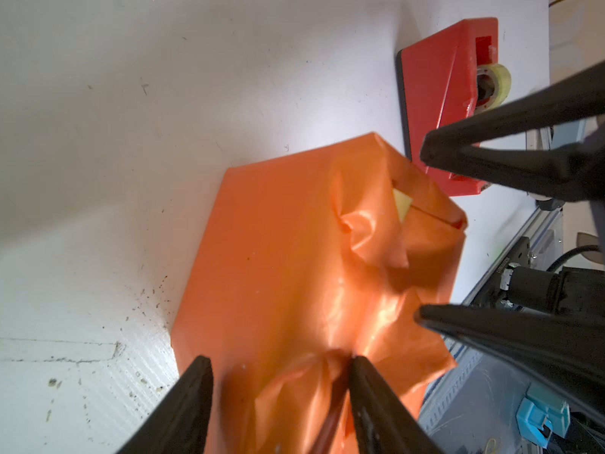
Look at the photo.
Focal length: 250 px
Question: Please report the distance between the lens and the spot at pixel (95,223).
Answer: About 14.4 cm.

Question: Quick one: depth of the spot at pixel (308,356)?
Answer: That's 7.7 cm.

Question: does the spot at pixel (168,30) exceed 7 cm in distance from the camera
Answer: Yes

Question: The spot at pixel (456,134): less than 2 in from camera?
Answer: No

